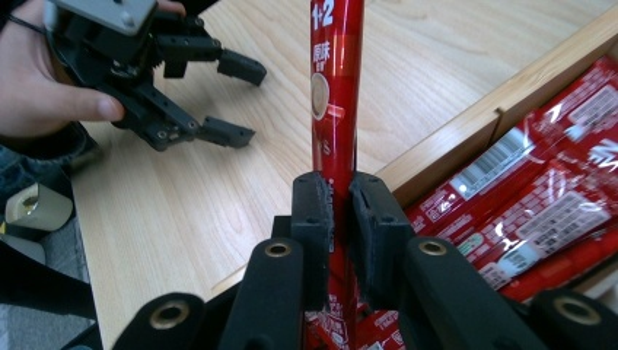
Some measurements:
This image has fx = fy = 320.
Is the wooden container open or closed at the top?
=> The wooden container is open at the top.
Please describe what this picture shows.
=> A black gripper holds a slim red packet upright beside an open container of similar packets, while a person's hand rests near another gripper at the upper left.
What's the depth of the red sachet near 333,88 in this frame?
=> 0.087 metres
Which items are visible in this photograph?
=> Two black grippers, a human hand, several red packets, a wooden box and a light wooden table are visible.
i need the depth for pixel 317,288
=> 0.077 metres
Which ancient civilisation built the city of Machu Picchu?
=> The Inca civilisation
